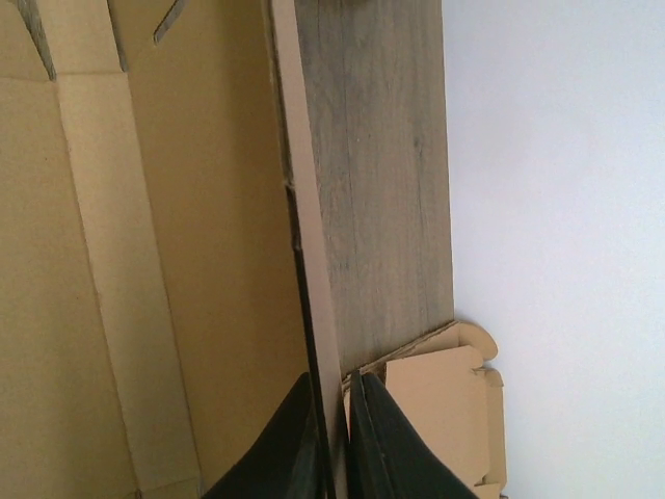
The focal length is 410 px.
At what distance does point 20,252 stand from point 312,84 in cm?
22.6

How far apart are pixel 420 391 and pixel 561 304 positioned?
0.754 feet

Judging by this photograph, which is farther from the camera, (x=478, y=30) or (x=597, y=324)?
(x=478, y=30)

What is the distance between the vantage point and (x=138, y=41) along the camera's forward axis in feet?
0.566

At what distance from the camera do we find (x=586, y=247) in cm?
46.7

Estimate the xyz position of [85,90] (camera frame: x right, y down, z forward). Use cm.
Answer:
(-11.0, -7.1, 18.1)

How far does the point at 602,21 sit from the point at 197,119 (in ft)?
1.649

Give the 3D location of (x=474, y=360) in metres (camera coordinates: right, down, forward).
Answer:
(0.176, 0.136, 0.495)

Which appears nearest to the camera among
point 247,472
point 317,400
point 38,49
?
point 247,472

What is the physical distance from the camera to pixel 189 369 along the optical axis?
20.1 cm

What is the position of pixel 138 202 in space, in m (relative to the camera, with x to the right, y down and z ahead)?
(-0.093, -0.023, 0.196)

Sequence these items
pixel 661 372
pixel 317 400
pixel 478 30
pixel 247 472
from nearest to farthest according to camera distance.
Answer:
pixel 247 472, pixel 317 400, pixel 661 372, pixel 478 30

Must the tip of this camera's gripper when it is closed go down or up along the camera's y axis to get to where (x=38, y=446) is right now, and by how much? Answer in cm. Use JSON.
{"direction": "down", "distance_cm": 4.6}

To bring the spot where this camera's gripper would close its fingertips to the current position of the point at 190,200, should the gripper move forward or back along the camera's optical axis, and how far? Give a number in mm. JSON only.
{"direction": "forward", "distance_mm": 69}

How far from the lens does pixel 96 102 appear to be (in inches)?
7.23

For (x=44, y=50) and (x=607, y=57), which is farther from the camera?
(x=607, y=57)

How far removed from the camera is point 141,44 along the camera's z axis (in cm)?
17.1

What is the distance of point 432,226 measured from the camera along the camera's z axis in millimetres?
483

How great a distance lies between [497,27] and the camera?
513 mm

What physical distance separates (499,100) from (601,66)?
0.363ft

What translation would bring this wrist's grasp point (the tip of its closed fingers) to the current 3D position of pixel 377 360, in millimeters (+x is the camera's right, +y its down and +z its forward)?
(42, 67, 278)

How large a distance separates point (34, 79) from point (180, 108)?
0.068 metres

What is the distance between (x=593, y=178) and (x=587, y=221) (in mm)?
50

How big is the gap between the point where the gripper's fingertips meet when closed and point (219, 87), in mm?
101

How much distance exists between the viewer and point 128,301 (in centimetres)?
19.3

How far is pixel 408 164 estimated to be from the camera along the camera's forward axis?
1.434 feet

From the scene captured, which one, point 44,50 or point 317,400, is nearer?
point 317,400
